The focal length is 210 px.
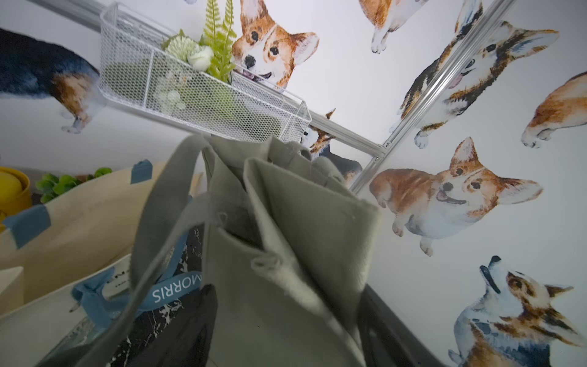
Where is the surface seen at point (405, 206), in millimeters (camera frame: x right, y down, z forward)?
(407, 87, 706)

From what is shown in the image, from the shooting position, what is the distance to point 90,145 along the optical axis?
0.482 m

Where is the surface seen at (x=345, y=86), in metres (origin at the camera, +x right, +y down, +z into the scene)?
(0.170, -0.253, 0.600)

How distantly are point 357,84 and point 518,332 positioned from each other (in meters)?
0.672

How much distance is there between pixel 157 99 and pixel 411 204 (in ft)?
2.479

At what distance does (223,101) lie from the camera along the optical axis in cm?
39.5

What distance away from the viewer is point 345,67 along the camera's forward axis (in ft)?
1.861

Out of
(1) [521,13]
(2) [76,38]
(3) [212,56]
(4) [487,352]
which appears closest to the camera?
(3) [212,56]

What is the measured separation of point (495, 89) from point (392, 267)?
57.6 cm

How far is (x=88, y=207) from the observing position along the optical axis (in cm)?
32.5

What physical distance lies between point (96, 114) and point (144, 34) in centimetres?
21.2

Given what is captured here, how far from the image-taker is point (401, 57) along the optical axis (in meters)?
0.599

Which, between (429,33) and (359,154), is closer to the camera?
(429,33)

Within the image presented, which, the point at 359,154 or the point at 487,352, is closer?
the point at 487,352

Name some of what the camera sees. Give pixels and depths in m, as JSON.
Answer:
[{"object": "fern", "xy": [219, 42], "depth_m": 0.346}]

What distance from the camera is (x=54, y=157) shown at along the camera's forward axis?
1.557ft

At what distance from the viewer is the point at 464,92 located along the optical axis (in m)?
0.629

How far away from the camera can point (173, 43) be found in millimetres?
328
